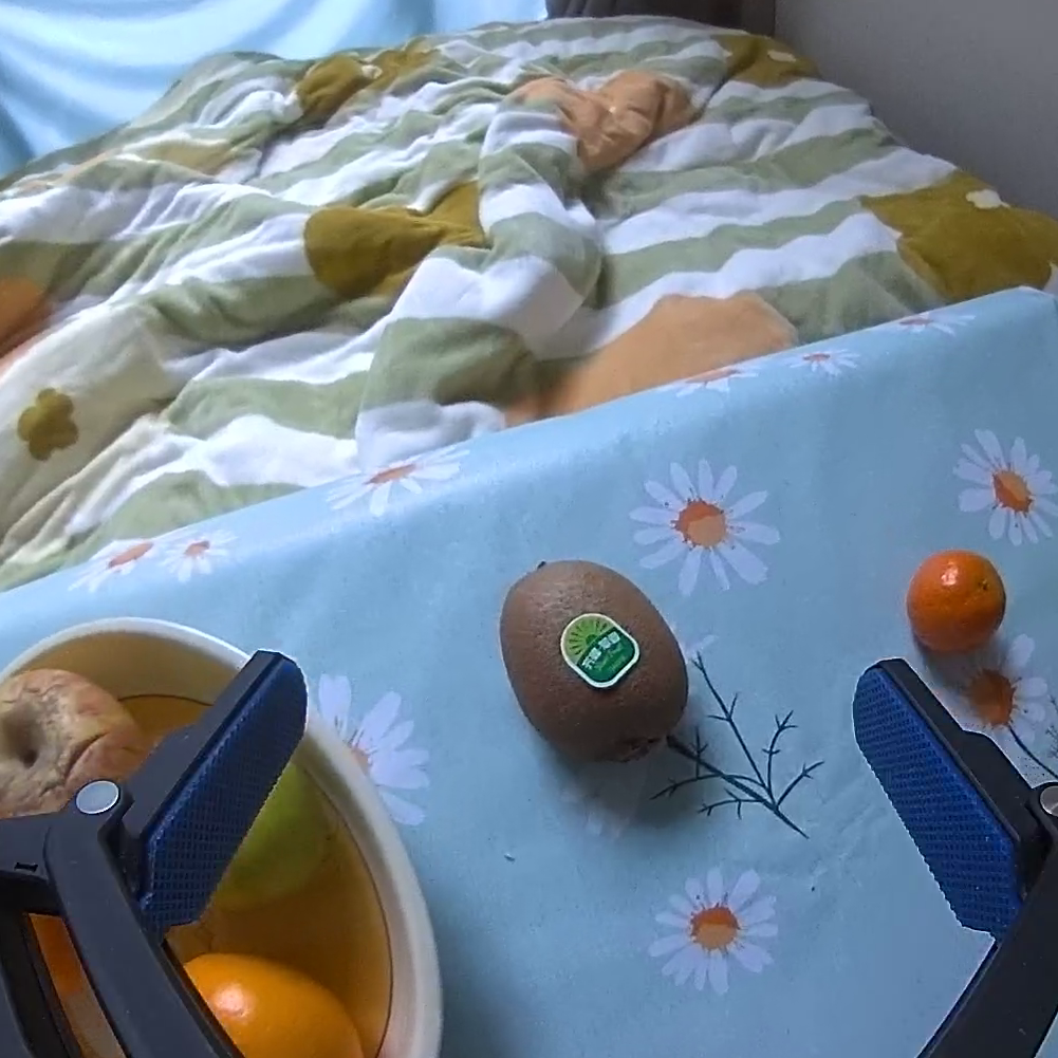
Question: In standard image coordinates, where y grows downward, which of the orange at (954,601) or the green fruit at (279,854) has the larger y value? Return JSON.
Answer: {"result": "the green fruit"}

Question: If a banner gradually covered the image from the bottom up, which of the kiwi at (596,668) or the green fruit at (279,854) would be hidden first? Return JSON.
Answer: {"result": "the green fruit"}

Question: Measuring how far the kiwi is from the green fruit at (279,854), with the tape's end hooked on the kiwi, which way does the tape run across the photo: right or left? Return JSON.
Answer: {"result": "left"}

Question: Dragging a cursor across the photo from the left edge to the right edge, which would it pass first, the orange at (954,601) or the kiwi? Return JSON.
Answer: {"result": "the kiwi"}

